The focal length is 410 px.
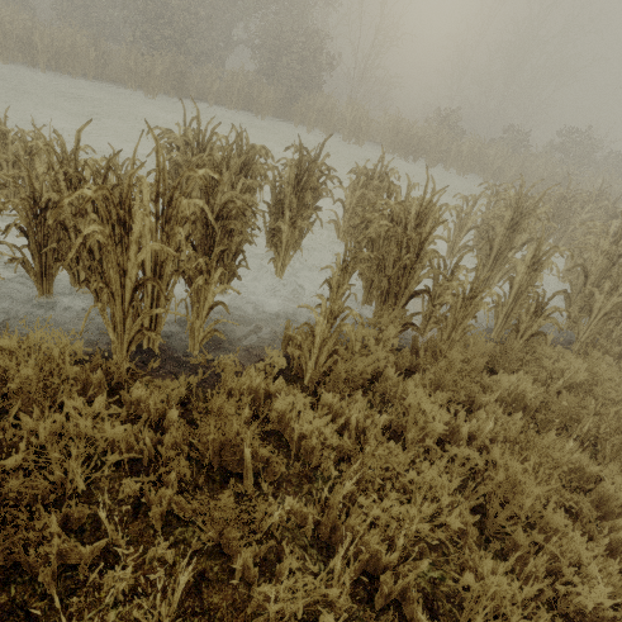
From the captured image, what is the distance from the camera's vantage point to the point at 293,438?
3.49 m

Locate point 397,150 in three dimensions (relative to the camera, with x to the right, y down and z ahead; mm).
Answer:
(4208, -7959, 20252)

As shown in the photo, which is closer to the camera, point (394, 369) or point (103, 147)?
point (394, 369)

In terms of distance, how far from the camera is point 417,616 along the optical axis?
252cm

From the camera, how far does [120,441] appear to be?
2767 millimetres

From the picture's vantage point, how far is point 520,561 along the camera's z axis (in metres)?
3.11

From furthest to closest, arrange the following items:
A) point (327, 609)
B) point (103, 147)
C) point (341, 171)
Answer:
point (341, 171) > point (103, 147) > point (327, 609)

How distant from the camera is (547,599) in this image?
2.94 m

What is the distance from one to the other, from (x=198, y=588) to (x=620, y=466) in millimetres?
4135

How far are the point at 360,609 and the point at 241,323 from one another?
123 inches

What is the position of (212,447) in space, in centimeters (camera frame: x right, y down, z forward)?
(-74, 101, 296)

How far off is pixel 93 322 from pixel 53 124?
9264mm

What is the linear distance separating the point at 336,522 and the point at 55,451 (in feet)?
6.46

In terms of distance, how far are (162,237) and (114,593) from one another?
2599 mm

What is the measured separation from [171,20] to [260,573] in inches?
943

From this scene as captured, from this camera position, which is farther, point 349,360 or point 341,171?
point 341,171

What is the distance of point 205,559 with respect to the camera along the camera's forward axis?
257cm

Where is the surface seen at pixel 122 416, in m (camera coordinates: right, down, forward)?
(-1.52, 0.84, 3.17)

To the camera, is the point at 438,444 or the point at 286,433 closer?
the point at 286,433

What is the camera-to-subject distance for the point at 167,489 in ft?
8.59

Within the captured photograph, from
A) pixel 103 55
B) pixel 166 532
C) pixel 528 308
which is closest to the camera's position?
pixel 166 532

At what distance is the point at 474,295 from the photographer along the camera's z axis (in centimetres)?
477

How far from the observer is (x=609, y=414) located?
4.61m
